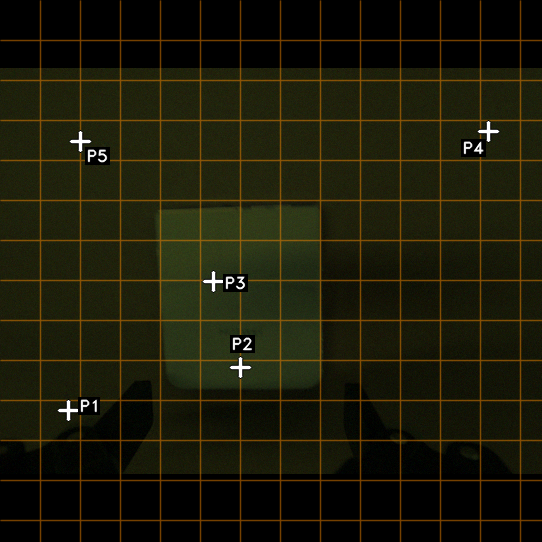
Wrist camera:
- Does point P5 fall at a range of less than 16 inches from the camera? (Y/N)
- Y
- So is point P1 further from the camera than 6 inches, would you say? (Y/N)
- Y
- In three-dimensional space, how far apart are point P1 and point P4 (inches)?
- ~10.0 inches
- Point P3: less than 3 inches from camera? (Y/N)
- N
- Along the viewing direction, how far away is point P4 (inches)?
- ~5.7 inches
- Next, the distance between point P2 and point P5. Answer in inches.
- ~5.4 inches
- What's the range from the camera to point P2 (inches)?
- ~5.9 inches
